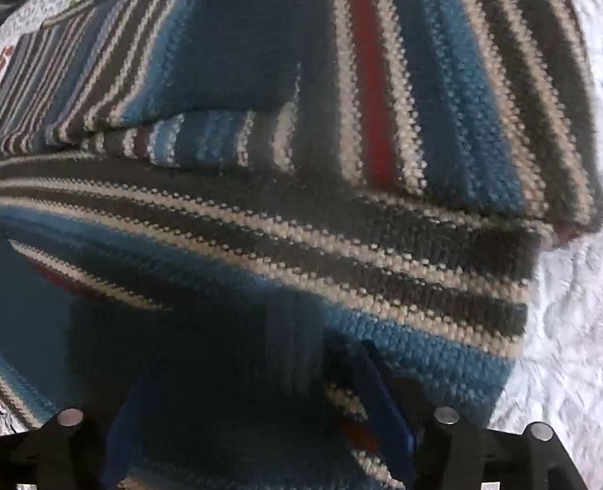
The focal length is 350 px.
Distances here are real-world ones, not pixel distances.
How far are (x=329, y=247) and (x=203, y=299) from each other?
0.063 m

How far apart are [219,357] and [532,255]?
134 millimetres

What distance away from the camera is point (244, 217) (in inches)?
6.07

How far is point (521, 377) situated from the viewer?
115mm

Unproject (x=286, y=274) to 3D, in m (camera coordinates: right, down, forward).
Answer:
(-0.006, 0.012, 0.144)

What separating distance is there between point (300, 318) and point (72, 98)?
211 millimetres

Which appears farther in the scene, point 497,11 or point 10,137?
point 10,137

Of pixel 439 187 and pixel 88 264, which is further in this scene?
pixel 88 264

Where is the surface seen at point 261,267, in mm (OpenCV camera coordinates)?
(-17, 9, 148)

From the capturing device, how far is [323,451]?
0.126 m

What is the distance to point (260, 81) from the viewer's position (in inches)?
6.14

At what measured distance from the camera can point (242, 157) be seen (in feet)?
0.478

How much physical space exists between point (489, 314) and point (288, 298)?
0.262 ft

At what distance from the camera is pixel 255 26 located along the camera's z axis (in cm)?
15.9

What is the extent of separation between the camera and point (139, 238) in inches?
6.76

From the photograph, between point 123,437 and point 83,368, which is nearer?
point 123,437

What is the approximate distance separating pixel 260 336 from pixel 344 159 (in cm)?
8.0

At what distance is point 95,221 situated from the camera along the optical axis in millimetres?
184

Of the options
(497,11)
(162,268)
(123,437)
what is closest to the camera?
(123,437)

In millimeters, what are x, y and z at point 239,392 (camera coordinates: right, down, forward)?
(-26, 65, 143)

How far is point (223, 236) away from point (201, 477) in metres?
0.117

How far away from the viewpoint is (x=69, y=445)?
57 millimetres

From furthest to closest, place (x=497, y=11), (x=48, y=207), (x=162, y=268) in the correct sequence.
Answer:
(x=48, y=207) > (x=162, y=268) > (x=497, y=11)
